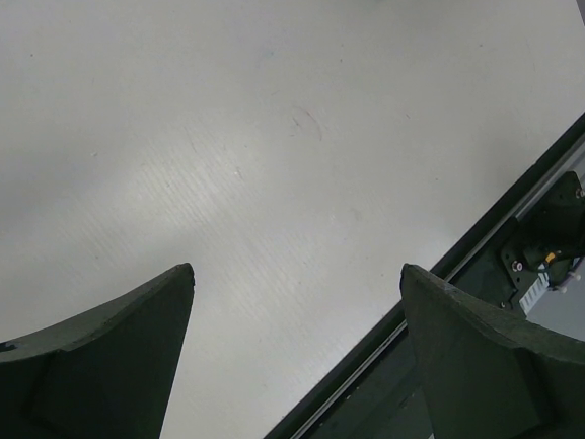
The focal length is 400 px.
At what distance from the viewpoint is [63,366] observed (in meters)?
0.07

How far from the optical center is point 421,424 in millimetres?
464

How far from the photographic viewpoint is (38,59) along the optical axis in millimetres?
302

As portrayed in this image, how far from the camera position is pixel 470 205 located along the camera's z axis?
1.634 ft

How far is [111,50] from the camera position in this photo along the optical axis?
323mm

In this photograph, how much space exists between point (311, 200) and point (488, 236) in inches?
10.45

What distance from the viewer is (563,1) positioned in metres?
0.56

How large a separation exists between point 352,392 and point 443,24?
1.438ft

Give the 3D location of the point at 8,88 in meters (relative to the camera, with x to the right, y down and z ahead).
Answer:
(-0.209, -0.096, 0.295)

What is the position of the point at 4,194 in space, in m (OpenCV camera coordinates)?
(-0.212, -0.019, 0.295)

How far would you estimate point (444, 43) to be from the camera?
0.47 metres

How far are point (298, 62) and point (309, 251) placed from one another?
18.7 centimetres

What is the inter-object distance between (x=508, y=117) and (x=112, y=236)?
501mm

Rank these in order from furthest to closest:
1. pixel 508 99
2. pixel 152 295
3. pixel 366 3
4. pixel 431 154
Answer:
pixel 508 99, pixel 431 154, pixel 366 3, pixel 152 295

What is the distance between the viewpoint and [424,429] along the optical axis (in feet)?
1.53

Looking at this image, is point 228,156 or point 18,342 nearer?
point 18,342

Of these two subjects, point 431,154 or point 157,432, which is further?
point 431,154

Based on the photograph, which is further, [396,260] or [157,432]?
[396,260]

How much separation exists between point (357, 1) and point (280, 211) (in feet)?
0.78

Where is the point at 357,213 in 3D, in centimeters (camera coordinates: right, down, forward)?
(6.9, -0.6, 42.5)

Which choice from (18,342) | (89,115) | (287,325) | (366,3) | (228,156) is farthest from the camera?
(366,3)

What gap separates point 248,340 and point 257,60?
0.26 metres

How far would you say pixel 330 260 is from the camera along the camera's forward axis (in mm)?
412
